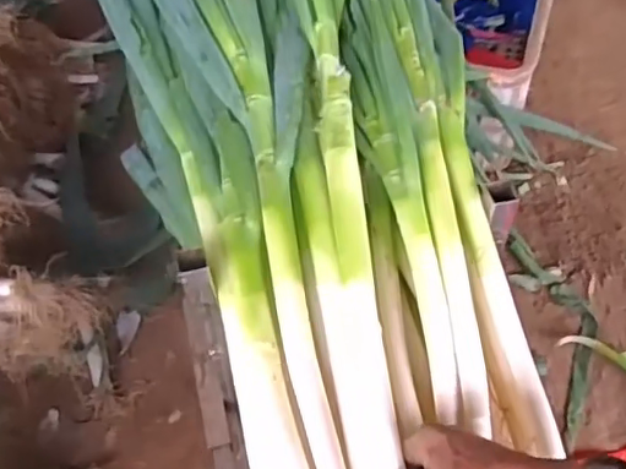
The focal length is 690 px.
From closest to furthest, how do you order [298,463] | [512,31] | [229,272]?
1. [298,463]
2. [229,272]
3. [512,31]

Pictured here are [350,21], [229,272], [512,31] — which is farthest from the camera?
[512,31]

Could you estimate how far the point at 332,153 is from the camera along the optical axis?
59.9 centimetres

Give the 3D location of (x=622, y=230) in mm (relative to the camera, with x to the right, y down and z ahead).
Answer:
(505, -6, 1093)

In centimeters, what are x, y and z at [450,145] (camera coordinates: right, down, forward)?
(12.9, -8.3, 63.6)

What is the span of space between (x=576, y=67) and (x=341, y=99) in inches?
32.92

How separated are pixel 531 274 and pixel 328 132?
1.869ft

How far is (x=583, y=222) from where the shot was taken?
1109 millimetres

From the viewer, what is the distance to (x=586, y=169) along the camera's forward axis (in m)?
1.153

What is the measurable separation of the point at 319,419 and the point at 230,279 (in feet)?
0.458

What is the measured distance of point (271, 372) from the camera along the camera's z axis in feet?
1.815

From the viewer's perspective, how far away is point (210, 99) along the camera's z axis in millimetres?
641

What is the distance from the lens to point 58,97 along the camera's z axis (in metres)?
1.274

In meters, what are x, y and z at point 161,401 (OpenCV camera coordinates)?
(-0.210, 0.233, 0.963)

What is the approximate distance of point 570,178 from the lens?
115.2 cm

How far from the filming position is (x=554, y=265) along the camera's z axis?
106.0 centimetres

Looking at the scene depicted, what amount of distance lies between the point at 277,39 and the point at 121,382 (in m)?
0.555

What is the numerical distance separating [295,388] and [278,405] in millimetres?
19

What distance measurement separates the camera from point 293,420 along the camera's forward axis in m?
0.541

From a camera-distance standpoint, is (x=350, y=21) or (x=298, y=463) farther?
(x=350, y=21)

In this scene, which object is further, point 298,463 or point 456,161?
point 456,161

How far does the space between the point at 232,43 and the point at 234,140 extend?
0.095m

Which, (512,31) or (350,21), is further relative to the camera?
(512,31)
